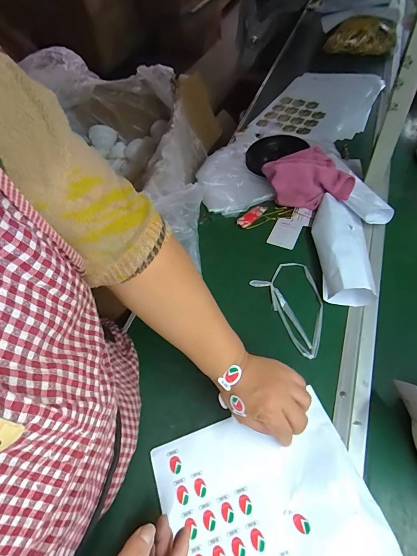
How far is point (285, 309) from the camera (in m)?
0.497
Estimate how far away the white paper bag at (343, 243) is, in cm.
53.7
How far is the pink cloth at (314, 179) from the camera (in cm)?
62.7
